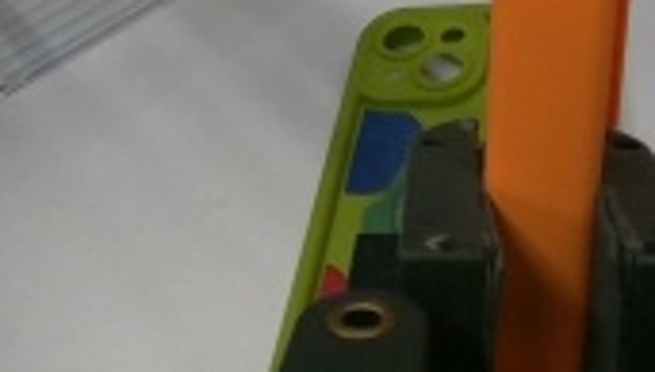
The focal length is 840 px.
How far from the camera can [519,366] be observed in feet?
0.29

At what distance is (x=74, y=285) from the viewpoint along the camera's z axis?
0.24 metres

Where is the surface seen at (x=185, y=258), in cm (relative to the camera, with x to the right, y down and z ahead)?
(-3.7, 1.9, 23.2)

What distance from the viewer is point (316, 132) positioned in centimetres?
24.8

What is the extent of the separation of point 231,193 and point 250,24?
0.07 meters

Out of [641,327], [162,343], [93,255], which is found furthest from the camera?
[93,255]

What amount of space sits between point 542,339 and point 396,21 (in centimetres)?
17.8

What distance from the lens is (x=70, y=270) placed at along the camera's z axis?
24.0cm

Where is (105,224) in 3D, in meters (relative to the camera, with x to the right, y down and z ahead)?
(-0.062, 0.010, 0.248)

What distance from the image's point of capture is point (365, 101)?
23.5 centimetres

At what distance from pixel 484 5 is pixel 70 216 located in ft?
0.45

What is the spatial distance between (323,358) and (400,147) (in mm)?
160

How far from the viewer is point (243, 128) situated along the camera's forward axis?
0.846 feet

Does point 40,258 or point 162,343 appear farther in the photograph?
point 40,258

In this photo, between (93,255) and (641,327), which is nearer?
(641,327)

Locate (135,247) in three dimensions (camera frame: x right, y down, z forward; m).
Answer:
(-0.051, 0.016, 0.239)

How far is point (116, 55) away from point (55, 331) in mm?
107

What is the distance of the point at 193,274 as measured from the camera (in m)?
0.23

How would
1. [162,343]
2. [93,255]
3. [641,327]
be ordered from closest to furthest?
[641,327] < [162,343] < [93,255]

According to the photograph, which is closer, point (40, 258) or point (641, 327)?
point (641, 327)

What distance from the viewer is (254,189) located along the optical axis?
0.790 feet

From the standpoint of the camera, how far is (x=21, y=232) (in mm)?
254
